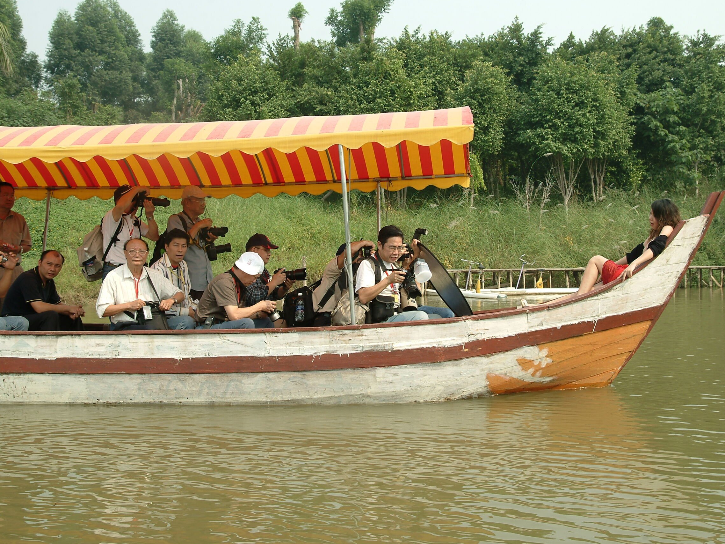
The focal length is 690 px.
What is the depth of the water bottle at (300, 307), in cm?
594.1
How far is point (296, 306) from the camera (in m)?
5.97
